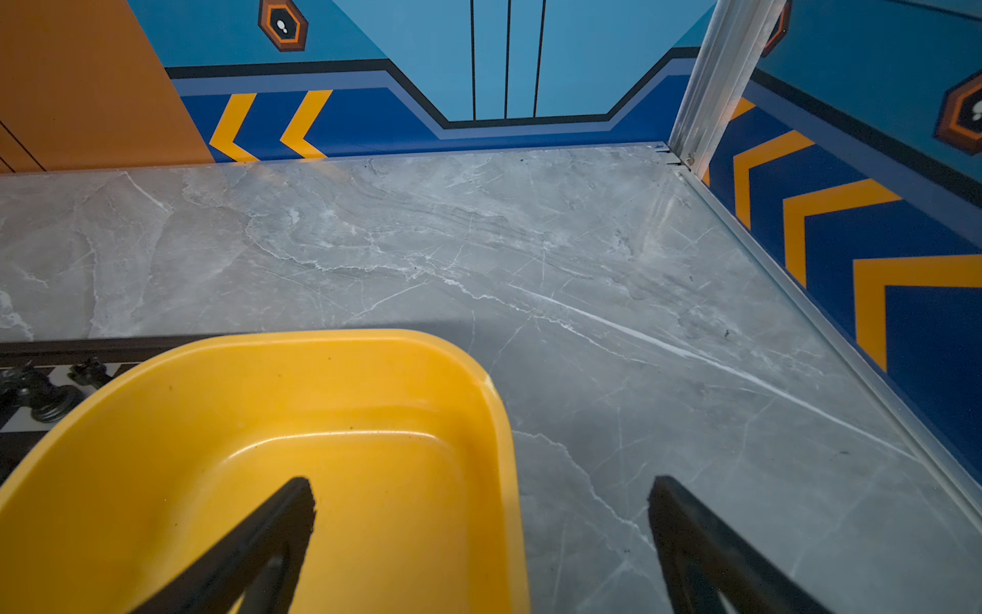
Query: Along the gripper's pointing direction, would the shallow yellow plastic tray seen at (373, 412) lie beyond a 13 centimetres advance? Yes or no?
Result: No
Query: Sideways move to line up with the shallow yellow plastic tray, please. Give it in centimeters. Roughly is fine. Spell it out.
Result: Five centimetres left
